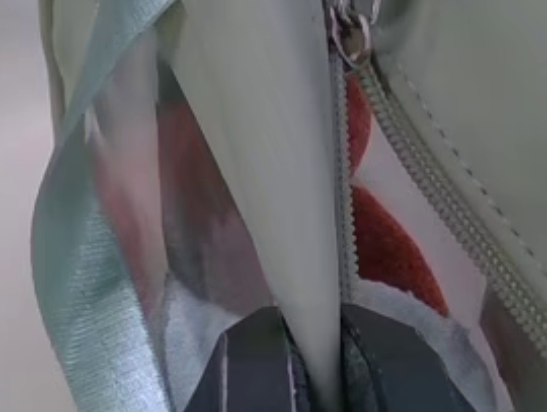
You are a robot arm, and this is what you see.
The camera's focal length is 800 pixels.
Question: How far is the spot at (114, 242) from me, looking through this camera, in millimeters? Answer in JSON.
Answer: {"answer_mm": 141}

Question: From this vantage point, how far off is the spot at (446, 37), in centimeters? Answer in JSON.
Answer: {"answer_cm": 10.9}

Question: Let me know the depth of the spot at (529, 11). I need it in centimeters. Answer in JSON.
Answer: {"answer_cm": 10.8}

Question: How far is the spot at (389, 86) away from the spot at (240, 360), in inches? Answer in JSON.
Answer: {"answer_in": 1.8}

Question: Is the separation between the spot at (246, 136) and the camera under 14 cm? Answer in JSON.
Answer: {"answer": true}

